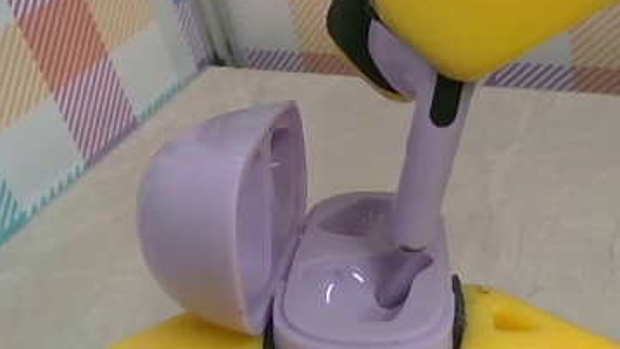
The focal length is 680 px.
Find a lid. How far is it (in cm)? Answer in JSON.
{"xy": [223, 189], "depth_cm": 6.8}
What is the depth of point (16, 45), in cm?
67.5
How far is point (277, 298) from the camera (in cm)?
7.4
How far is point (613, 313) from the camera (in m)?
0.44
